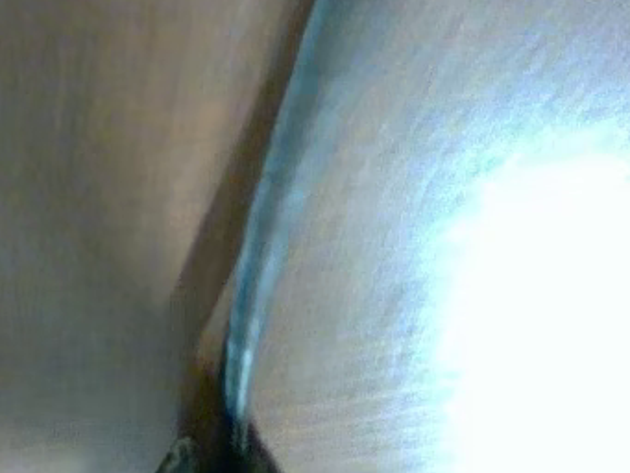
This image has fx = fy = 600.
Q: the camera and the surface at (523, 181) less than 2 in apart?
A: no
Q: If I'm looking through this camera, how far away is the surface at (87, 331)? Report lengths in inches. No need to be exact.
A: about 3 in
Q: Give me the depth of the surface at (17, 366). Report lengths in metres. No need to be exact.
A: about 0.08 m
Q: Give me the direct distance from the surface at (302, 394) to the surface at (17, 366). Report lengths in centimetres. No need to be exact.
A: about 4 cm
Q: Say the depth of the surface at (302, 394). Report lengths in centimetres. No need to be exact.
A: about 9 cm
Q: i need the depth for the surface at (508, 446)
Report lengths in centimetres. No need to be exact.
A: about 10 cm
